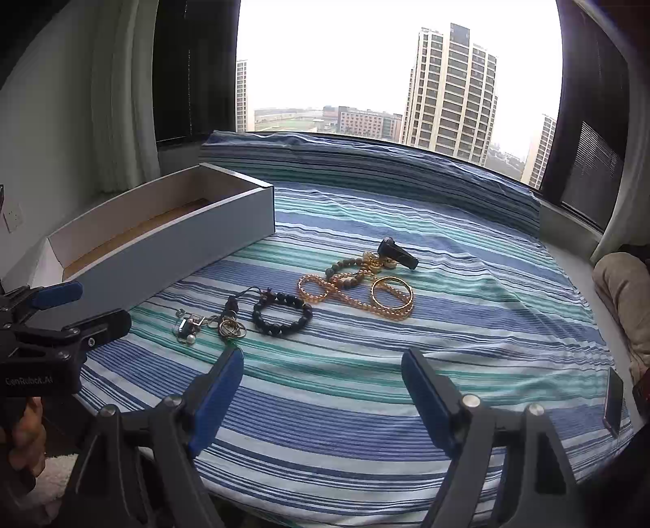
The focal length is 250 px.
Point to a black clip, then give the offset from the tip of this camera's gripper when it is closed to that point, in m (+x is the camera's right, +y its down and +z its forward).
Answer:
(398, 251), offset (0.129, -0.086, 0.281)

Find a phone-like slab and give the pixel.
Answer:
[613,399]

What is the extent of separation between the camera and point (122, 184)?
2.353ft

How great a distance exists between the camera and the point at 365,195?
2.211 ft

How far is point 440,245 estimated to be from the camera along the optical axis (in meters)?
0.495

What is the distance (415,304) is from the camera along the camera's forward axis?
0.359 meters

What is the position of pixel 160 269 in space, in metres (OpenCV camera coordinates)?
(-0.248, -0.018, 0.326)

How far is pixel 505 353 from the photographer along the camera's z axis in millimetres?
283

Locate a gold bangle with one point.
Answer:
(392, 294)

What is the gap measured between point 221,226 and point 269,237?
0.369 feet

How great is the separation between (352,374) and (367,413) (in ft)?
0.164

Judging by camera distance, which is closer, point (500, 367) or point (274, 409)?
point (274, 409)

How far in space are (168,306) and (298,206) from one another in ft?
1.255

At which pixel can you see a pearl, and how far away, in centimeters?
(190, 339), 27.9 centimeters

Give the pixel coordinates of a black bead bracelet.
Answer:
(282, 314)

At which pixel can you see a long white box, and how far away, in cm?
[162,247], 31.3 cm

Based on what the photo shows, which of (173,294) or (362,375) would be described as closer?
(362,375)

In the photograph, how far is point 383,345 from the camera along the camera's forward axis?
0.299 m

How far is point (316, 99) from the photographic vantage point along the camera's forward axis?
2.416 ft

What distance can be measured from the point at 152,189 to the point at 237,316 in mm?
446

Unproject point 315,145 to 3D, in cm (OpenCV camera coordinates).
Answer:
(-2.0, -40.7, 67.6)

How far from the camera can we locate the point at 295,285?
37.7 centimetres

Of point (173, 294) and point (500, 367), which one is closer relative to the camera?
point (500, 367)
